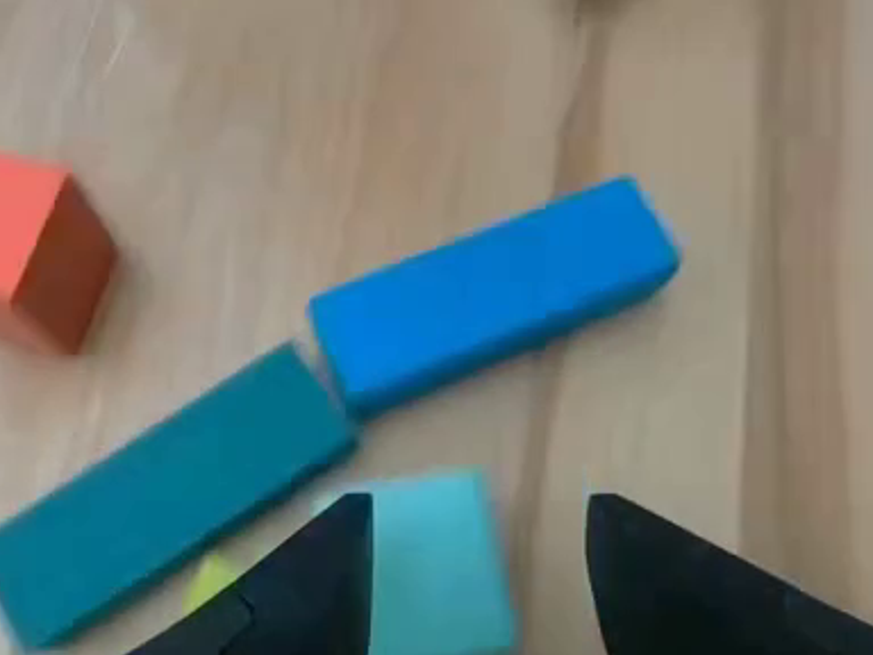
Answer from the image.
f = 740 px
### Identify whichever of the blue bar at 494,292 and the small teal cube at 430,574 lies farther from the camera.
The blue bar, it's more distant.

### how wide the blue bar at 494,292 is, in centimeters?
I'd put it at 2.7 centimeters.

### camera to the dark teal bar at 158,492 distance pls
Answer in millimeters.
The camera is 138 millimeters from the dark teal bar at 158,492.

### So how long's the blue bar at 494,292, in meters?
It's about 0.076 meters long.

